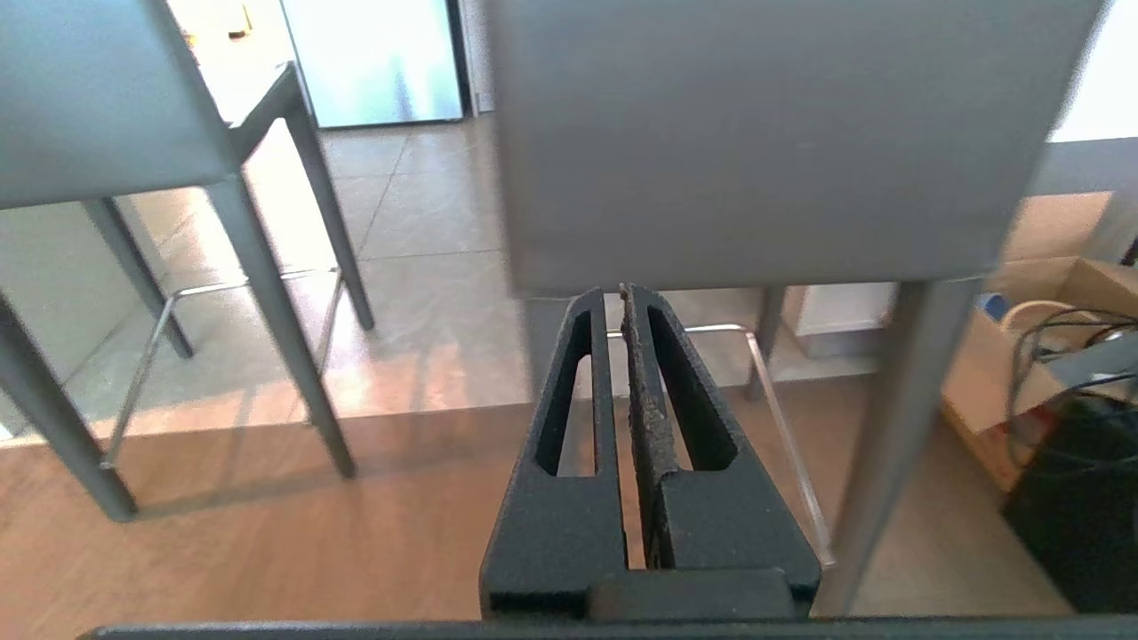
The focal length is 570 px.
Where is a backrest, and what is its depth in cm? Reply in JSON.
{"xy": [752, 143], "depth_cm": 36.1}
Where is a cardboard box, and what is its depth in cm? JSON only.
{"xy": [1045, 272], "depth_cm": 96.5}
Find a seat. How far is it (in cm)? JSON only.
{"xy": [116, 130], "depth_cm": 56.8}
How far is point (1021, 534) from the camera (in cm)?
79.4
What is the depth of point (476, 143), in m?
2.171
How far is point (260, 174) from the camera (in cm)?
199.3
